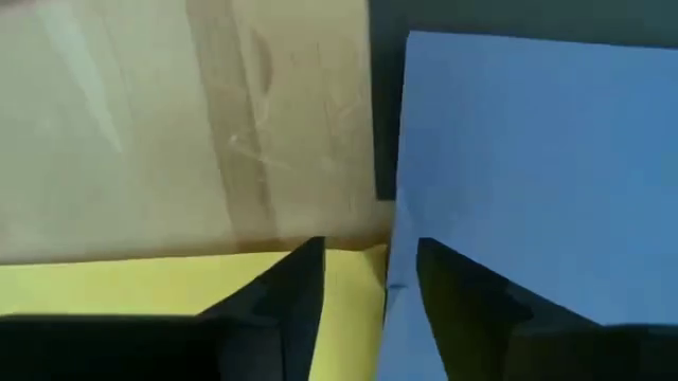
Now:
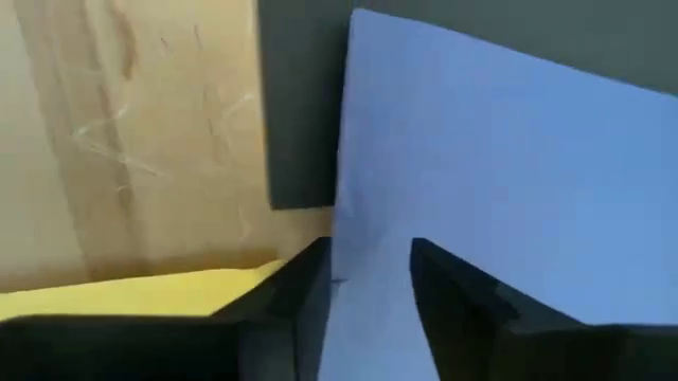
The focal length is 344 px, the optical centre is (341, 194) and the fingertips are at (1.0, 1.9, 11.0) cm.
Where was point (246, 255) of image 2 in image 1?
[355, 237]
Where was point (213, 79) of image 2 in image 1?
[331, 88]
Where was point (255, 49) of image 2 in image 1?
[366, 59]
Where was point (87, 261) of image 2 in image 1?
[236, 236]
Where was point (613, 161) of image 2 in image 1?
out of view
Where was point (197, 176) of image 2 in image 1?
[317, 171]
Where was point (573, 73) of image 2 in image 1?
out of view
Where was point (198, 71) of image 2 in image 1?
[320, 82]
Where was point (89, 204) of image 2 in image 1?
[238, 193]
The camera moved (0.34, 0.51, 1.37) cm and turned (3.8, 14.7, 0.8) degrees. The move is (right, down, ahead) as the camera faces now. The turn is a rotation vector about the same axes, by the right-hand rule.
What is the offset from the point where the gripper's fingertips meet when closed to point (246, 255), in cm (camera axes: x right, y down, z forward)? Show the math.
Match in image 1: (355, 237)
Lens distortion: small
With the camera's turn undone = (355, 237) rotated by (-3.8, -14.7, -0.8) degrees = (266, 262)
Shift in x = 266 − 246 = 20 px
Pixels from centre = 266 − 341 = -75 px
Depth = (focal length × move right − pixels from centre × move ahead) / shift = (344 × 0.34 − (-75) × 1.37) / 20 = (116.96 − (-102.75)) / 20 = 219.71 / 20 = 11.0 cm
Right of the camera = (x − centre x) × depth / focal length = (246 − 341) × 11.0 / 344 = -3.0 cm
Down from the camera = (y − centre y) × depth / focal length = (255 − 194) × 11.0 / 344 = 2.0 cm
From the fingertips = (right, down, depth) − fingertips = (-3.0, 2.0, 11.0) − (1.0, 1.9, 11.0) = (-4.0, 0.1, 0.0) cm
Is that point where the fingertips would close? maybe
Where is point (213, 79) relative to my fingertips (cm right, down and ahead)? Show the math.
Match in image 1: (331, 88)
Lens distortion: small
With the camera's turn undone = (331, 88) rotated by (-3.8, -14.7, -0.8) degrees = (240, 110)
Shift in y = 110 − 79 = 31 px
Pixels from centre = 110 − 194 = -84 px
Depth = (focal length × move down − pixels from centre × move ahead) / shift = (344 × 0.51 − (-84) × 1.37) / 31 = (175.44 − (-115.08)) / 31 = 290.52 / 31 = 9.4 cm
Right of the camera = (x − centre x) × depth / focal length = (213 − 341) × 9.4 / 344 = -3.5 cm
Down from the camera = (y − centre y) × depth / focal length = (79 − 194) × 9.4 / 344 = -3.1 cm
From the fingertips = (right, down, depth) − fingertips = (-3.5, -3.1, 9.4) − (1.0, 1.9, 11.0) = (-4.5, -5.0, -1.6) cm
Is that point where the fingertips would close? no
